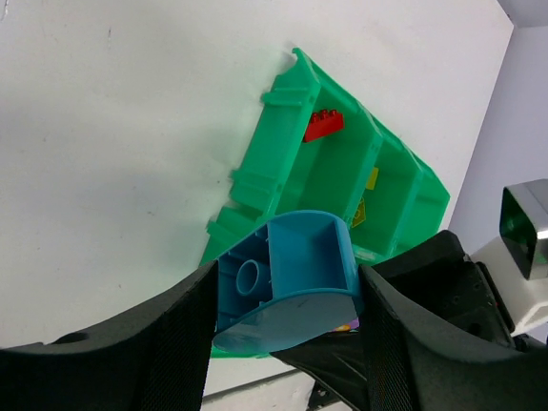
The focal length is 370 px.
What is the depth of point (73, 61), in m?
0.283
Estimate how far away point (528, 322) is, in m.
0.201
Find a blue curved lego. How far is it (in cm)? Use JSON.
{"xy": [289, 286], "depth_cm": 11.9}
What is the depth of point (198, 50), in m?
0.344
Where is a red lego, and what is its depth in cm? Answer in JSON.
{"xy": [325, 122], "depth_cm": 43.2}
